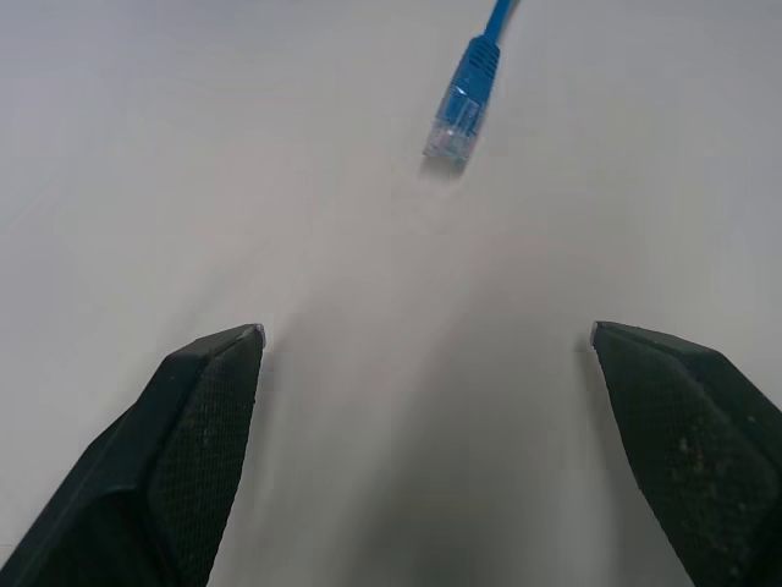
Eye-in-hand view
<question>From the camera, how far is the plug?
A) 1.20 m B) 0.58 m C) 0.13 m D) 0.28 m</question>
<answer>C</answer>
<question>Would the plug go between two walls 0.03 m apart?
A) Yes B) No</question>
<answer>A</answer>
